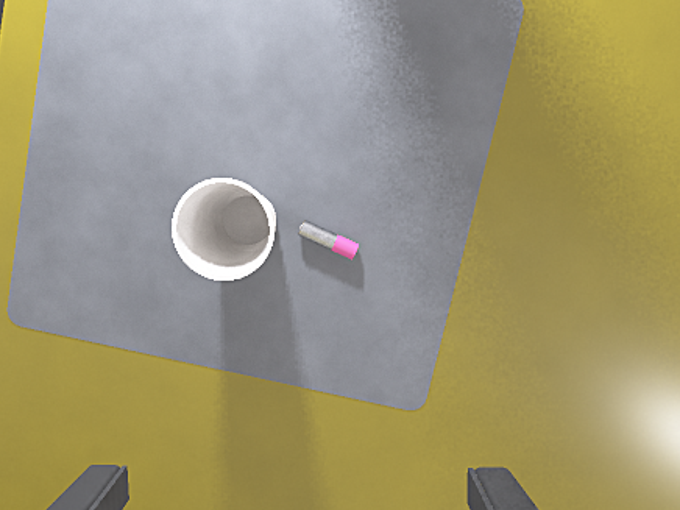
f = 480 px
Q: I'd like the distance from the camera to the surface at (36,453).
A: 434 mm
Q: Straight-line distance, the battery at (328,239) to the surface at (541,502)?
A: 309 mm
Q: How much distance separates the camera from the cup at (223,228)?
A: 400 mm
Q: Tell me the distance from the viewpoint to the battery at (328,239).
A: 395 mm
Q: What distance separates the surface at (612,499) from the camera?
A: 446 mm
